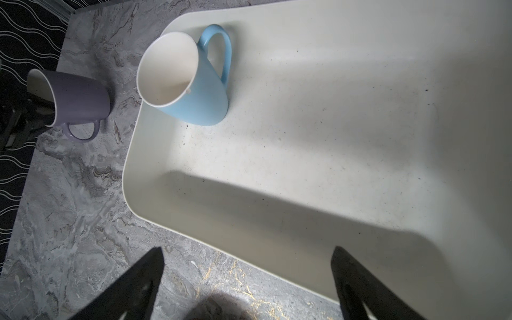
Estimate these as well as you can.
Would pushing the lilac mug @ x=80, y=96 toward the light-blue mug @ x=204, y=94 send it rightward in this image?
yes
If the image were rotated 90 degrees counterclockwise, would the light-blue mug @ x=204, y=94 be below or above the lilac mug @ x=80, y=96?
above
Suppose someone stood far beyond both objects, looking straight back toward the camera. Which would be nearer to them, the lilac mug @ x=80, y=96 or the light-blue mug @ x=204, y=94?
the lilac mug
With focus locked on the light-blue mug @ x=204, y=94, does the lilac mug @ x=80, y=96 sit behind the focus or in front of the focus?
behind the focus
